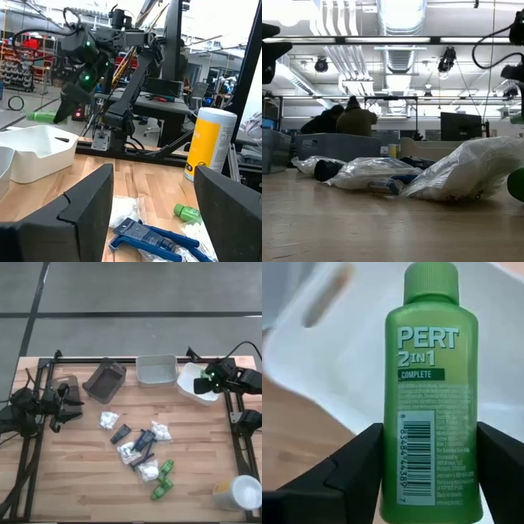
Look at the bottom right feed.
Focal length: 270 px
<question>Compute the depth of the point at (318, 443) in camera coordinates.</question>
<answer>approximately 24.8 cm</answer>
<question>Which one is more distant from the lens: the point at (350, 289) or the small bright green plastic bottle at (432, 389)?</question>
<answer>the point at (350, 289)</answer>
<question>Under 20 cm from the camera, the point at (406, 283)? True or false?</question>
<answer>true</answer>
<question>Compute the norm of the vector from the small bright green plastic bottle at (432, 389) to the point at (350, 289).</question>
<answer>approximately 15.3 cm</answer>
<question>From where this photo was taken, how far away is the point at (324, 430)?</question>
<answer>approximately 24.8 cm</answer>
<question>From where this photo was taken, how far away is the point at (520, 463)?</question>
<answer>approximately 6.8 cm</answer>
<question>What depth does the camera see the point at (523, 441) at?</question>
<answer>approximately 21.0 cm</answer>
